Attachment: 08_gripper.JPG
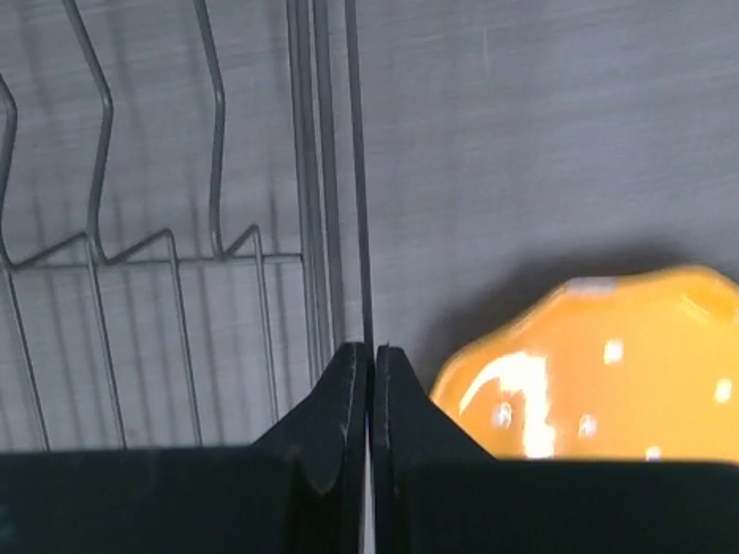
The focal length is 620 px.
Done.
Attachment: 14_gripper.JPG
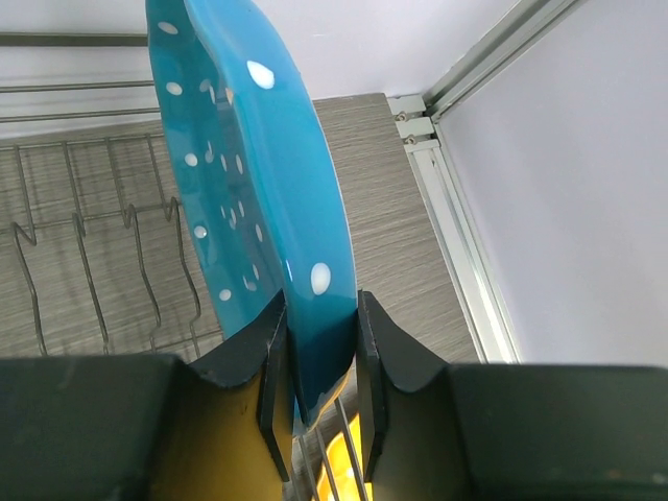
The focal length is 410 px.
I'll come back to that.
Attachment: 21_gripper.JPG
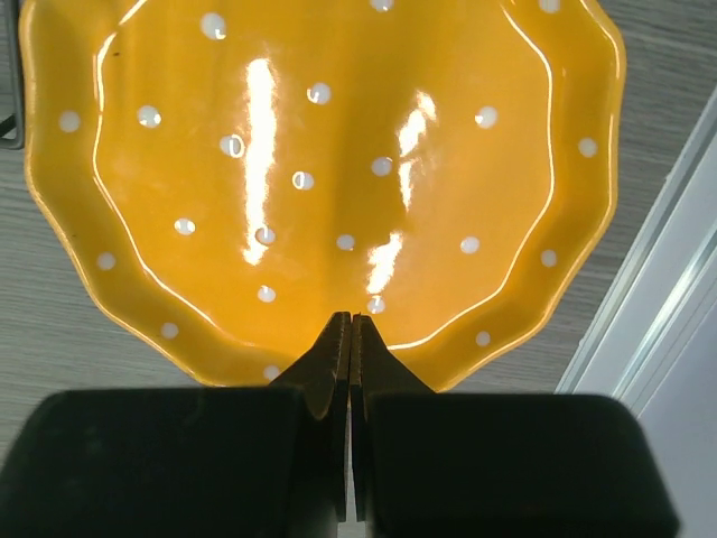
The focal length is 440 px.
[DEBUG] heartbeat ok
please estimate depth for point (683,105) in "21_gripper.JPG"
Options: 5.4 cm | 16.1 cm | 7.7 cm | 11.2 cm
16.1 cm
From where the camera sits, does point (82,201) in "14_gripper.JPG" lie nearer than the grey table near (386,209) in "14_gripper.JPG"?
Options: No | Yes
Yes
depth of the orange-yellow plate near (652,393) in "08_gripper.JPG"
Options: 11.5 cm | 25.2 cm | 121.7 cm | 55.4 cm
25.2 cm
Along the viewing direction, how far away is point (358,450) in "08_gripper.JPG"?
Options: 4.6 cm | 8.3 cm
8.3 cm
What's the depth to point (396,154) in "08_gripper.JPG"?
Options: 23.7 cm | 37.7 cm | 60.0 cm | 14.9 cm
23.7 cm
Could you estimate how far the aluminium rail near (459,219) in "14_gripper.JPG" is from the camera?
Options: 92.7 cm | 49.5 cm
49.5 cm
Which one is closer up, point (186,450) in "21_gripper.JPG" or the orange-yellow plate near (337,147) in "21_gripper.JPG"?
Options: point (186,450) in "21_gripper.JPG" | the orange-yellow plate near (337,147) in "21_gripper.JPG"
point (186,450) in "21_gripper.JPG"
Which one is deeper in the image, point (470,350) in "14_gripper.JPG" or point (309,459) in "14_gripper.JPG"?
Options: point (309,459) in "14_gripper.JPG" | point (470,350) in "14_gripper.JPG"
point (470,350) in "14_gripper.JPG"
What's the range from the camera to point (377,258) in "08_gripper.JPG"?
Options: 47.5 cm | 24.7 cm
24.7 cm
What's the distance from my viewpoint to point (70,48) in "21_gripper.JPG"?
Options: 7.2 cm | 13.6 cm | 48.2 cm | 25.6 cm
13.6 cm
